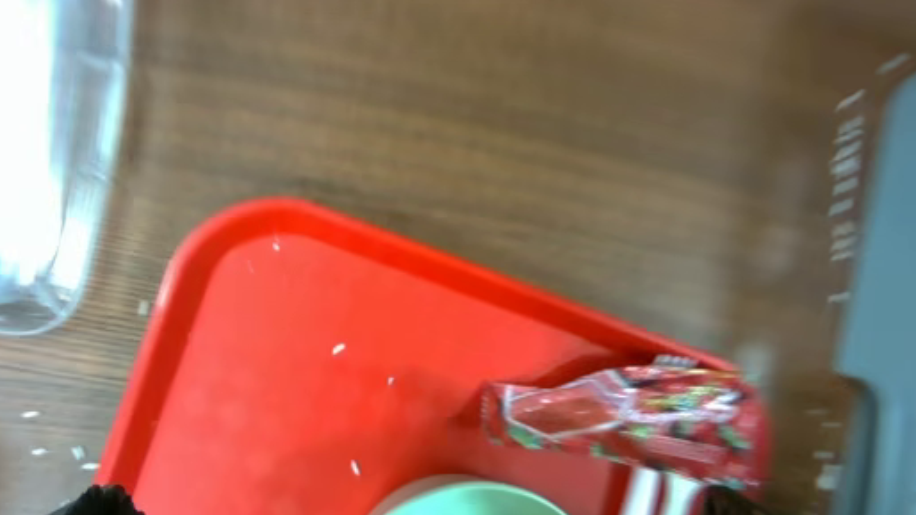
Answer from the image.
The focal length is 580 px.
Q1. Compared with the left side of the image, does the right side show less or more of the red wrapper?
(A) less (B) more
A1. (B)

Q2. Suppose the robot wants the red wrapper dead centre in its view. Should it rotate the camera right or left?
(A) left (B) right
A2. (B)

